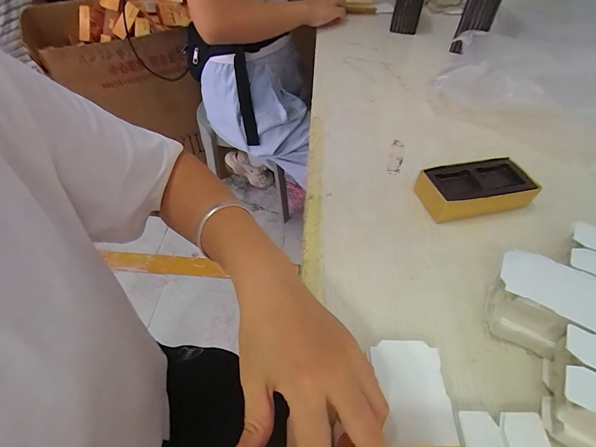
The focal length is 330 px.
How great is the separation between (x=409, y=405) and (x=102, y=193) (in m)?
0.276

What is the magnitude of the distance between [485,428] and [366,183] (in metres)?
0.259

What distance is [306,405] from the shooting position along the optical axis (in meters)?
0.175

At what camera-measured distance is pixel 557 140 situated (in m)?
0.421

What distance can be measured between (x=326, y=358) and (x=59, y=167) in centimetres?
21.4

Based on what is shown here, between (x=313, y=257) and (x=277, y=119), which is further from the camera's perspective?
(x=277, y=119)

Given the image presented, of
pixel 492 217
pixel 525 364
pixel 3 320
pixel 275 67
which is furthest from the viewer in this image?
pixel 275 67

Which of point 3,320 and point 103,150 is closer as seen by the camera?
point 3,320

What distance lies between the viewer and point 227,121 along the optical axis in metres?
0.848

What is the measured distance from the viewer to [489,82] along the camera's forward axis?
0.429 meters

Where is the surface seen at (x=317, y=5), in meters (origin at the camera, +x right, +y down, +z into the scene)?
(0.041, -0.468, 0.697)

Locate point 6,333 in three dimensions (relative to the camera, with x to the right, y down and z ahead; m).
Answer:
(-0.154, 0.058, 0.172)

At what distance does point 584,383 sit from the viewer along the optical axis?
20.6 cm

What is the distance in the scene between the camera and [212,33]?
589 mm

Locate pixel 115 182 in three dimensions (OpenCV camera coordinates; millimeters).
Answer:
(-145, -32, 260)

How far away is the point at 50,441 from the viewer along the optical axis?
191 millimetres

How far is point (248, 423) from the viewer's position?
0.653 feet

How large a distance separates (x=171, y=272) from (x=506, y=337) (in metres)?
1.064

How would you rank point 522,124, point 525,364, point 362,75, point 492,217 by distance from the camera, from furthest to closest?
point 362,75, point 522,124, point 492,217, point 525,364

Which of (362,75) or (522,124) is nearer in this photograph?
(522,124)

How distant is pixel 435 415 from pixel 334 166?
0.283m

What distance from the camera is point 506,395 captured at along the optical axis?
9.59 inches

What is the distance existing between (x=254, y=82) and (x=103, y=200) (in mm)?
645
